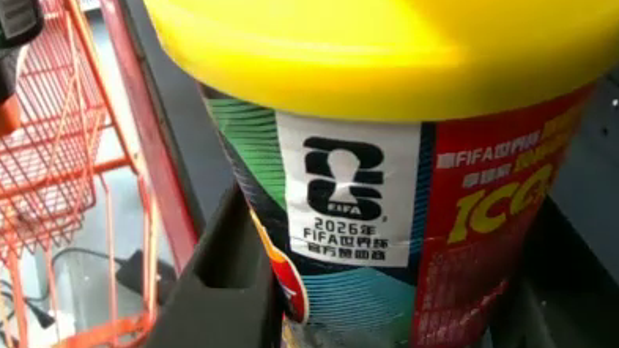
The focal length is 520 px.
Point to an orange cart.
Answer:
(48, 181)

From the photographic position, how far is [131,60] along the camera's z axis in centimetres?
52.6

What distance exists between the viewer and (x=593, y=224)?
0.341 meters

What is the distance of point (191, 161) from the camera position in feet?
1.353

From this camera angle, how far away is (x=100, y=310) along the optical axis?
122.6 cm

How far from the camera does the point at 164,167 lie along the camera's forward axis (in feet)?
1.365

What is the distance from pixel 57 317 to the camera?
1.229m

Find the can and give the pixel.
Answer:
(410, 136)
